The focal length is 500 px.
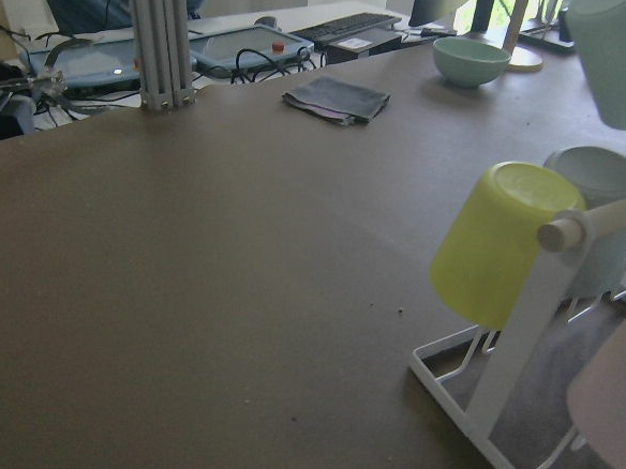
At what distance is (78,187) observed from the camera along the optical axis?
507 mm

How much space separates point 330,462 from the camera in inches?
11.87

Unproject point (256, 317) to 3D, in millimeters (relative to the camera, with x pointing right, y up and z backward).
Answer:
(-44, -65, -389)

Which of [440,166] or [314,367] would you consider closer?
[314,367]

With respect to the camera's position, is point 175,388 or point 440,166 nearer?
point 175,388

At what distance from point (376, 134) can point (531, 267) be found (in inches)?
17.38

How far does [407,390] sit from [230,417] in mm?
123

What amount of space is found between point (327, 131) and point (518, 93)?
1.323 feet

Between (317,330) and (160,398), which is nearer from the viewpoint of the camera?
(160,398)

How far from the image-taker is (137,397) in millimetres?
324

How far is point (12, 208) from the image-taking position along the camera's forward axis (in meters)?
0.470

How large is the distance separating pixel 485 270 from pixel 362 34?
111.9 cm

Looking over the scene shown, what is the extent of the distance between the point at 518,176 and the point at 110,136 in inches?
19.13

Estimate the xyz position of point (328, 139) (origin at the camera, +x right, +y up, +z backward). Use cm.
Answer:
(2.0, 12.3, -64.4)

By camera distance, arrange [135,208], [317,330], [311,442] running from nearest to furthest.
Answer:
[311,442] < [317,330] < [135,208]

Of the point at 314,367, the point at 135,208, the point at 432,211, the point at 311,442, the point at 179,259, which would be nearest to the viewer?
the point at 311,442

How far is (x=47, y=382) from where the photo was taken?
1.073 feet

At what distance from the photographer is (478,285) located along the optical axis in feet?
0.895

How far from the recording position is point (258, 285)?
417 mm

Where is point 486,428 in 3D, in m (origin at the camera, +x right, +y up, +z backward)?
(0.105, -0.118, -0.301)

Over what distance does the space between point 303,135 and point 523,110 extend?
38.5 centimetres

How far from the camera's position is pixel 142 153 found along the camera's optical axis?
571 millimetres

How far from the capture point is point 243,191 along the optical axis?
0.529 metres
